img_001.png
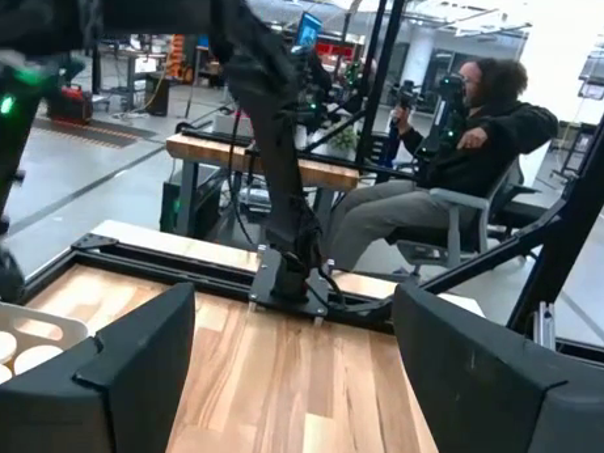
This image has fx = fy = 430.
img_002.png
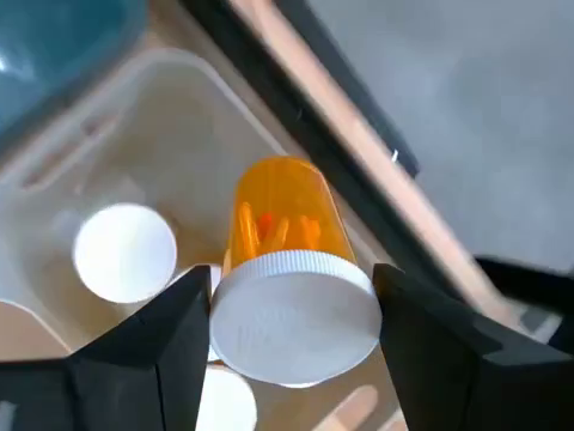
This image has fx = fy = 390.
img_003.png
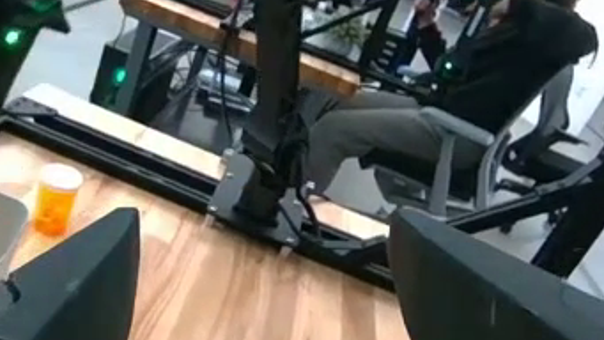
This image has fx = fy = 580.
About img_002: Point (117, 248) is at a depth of 16.6 cm.
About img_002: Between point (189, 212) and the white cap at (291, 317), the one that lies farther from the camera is point (189, 212).
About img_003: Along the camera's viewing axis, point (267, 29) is 59.8 cm out.
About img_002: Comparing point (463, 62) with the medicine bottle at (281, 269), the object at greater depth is point (463, 62).
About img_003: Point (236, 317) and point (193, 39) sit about 125.2 cm from each other.
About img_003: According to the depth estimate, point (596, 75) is 497.5 cm from the camera.
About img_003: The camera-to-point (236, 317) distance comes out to 62.2 cm.
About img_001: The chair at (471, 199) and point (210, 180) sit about 119.4 cm from each other.
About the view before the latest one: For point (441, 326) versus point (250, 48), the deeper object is point (250, 48).
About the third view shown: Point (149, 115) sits 232.9 cm from the camera.
